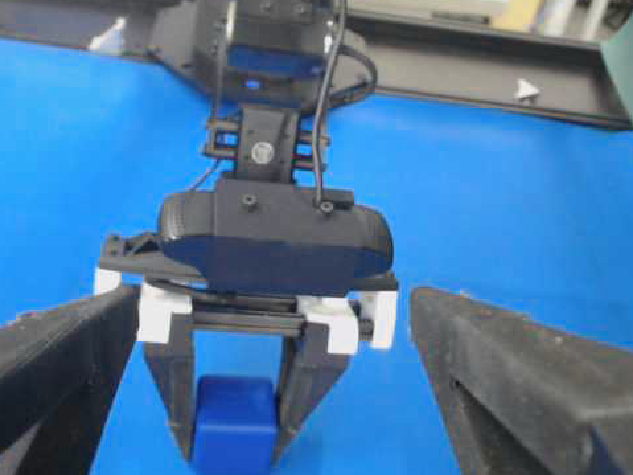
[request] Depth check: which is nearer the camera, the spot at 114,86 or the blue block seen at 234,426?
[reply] blue block seen at 234,426
